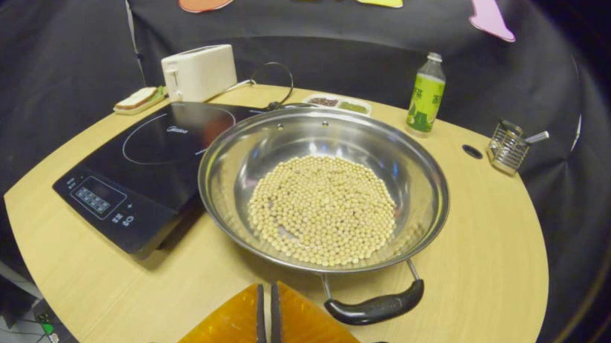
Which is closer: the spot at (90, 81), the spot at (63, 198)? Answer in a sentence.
The spot at (63, 198) is nearer the lens.
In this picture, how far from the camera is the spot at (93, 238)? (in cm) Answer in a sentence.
I'd estimate 20.9 centimetres.
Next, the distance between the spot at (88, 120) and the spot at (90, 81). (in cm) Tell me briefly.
Looks like 18.1 centimetres.
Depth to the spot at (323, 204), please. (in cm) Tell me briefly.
Looks like 28.9 centimetres.
